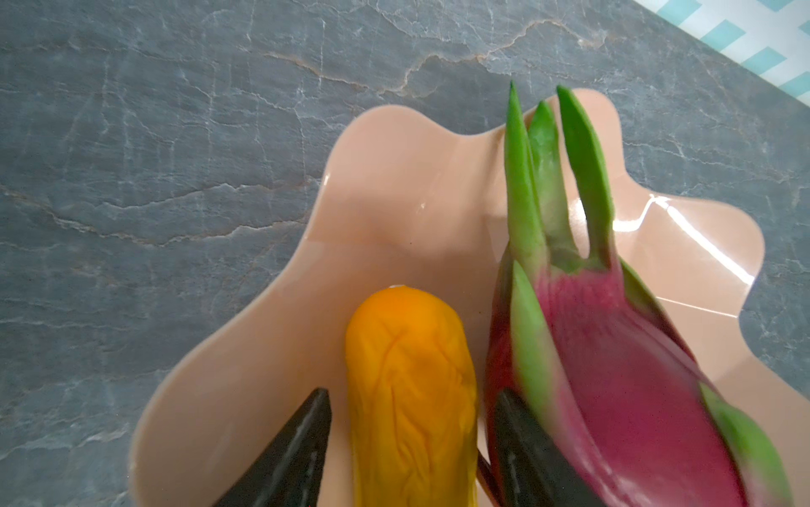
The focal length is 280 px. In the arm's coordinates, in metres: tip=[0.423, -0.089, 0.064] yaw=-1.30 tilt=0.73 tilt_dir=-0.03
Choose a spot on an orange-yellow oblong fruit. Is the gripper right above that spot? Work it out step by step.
Orange-yellow oblong fruit: pixel (409, 363)
Spot straight below the gripper: (406, 409)
Gap right in the image ≈ -0.001 m
Gap up in the image ≈ 0.015 m
Image right, in the arm's axes = (cos(yaw), sin(yaw)) = (cos(-1.30), sin(-1.30)) = (0.267, -0.964)
Image up, in the arm's axes = (-sin(yaw), cos(yaw)) = (0.964, 0.267)
Move = gap right * image right + gap up * image up = -0.001 * (0.267, -0.964) + 0.015 * (0.964, 0.267) = (0.014, 0.005) m
Goal = tip + move = (0.423, -0.089) + (0.014, 0.005) = (0.437, -0.084) m
Length of the move = sqrt(0.014^2 + 0.005^2) = 0.015 m
Lined up (within 0.02 m)? 0.015 < 0.02, so yes
